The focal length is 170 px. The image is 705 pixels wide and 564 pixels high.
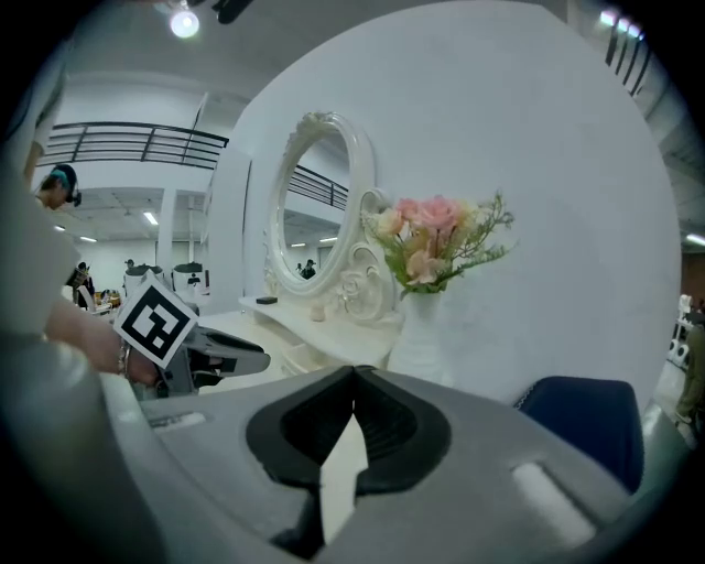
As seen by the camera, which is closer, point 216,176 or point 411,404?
point 411,404

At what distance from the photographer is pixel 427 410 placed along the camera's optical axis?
5.3 centimetres

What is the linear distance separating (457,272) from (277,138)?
1205 mm

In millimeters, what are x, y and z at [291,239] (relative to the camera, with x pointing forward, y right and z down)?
(675, -265, -176)

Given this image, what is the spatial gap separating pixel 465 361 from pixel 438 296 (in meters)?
0.164

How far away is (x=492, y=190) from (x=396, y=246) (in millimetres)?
241

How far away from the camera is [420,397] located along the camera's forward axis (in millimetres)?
64

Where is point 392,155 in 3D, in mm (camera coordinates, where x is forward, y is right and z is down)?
(356, 99, -315)

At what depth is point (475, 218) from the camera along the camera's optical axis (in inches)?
5.79

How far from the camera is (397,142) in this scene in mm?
346

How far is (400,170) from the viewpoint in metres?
0.349

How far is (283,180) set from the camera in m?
0.664

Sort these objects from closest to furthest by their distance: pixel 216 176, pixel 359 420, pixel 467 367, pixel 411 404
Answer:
pixel 411 404
pixel 359 420
pixel 467 367
pixel 216 176

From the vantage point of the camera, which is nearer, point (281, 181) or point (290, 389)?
point (290, 389)

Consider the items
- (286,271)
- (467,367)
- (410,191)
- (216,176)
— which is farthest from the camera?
(216,176)

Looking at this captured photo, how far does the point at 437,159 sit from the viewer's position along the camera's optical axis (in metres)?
0.293

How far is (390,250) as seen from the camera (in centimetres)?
23.0

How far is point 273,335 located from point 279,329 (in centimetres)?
5.3

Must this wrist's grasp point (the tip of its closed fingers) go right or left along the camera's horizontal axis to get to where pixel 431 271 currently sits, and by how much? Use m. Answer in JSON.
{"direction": "right", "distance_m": 0.098}

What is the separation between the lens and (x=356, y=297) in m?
0.398

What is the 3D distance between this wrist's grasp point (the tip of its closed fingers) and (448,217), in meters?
0.159

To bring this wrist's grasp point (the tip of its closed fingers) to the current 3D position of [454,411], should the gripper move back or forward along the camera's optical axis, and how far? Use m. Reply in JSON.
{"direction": "back", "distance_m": 0.056}

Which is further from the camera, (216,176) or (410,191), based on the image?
(216,176)

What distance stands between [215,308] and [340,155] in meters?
1.270

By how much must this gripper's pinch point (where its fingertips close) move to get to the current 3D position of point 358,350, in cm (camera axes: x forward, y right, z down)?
(18.6, 1.6, 7.6)

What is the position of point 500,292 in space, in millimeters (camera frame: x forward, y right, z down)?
(239, 261, 21)

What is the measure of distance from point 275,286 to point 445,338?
2.168 ft
